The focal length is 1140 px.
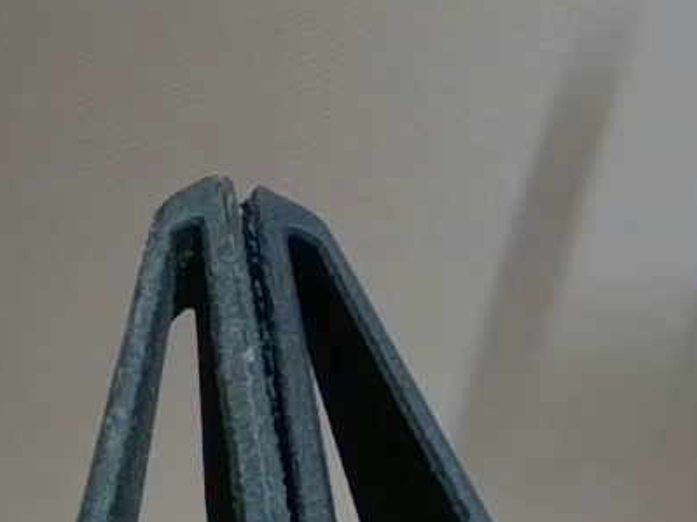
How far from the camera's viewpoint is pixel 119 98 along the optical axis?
0.484 m

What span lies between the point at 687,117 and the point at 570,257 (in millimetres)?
88

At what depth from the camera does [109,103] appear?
486 mm

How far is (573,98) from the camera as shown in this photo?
0.524 metres

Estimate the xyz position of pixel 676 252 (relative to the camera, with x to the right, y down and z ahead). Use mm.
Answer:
(155, -4, 596)

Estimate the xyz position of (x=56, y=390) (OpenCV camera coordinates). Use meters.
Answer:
(-0.159, 0.070, 0.597)

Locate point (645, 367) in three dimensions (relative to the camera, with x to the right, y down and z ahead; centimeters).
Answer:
(15.3, 5.7, 64.9)

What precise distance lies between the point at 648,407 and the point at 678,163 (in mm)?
171

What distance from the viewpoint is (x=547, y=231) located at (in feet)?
1.881

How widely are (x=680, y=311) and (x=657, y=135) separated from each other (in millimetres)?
118

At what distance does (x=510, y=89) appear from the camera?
0.516 meters

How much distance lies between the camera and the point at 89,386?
598 millimetres

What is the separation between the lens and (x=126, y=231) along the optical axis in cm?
53.2

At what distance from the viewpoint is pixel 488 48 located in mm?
500

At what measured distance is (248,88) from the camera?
0.493m
